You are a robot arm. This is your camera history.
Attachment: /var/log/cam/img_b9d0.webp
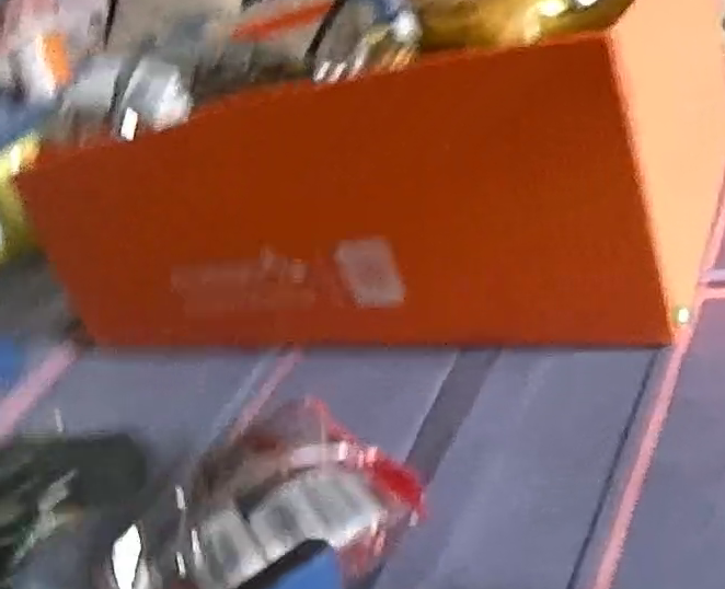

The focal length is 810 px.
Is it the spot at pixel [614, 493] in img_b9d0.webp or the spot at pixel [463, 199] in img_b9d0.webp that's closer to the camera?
the spot at pixel [614, 493] in img_b9d0.webp
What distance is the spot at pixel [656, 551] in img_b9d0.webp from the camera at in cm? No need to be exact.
18 centimetres
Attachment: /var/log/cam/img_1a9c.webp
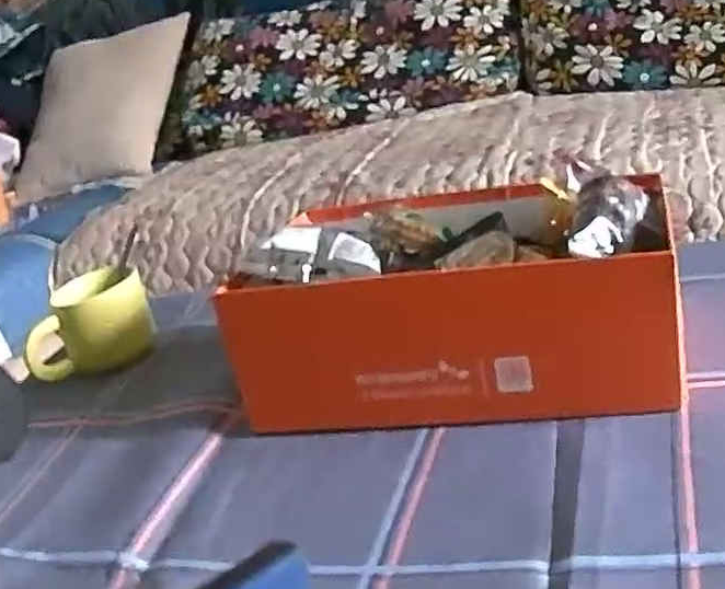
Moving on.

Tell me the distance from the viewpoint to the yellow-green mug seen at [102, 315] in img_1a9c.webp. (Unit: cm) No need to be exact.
70 centimetres
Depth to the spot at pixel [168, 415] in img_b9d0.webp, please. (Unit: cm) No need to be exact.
33 centimetres
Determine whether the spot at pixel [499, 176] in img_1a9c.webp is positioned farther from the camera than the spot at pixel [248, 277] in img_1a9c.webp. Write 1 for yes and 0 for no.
1
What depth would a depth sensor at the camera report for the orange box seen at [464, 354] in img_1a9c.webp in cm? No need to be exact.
48 centimetres
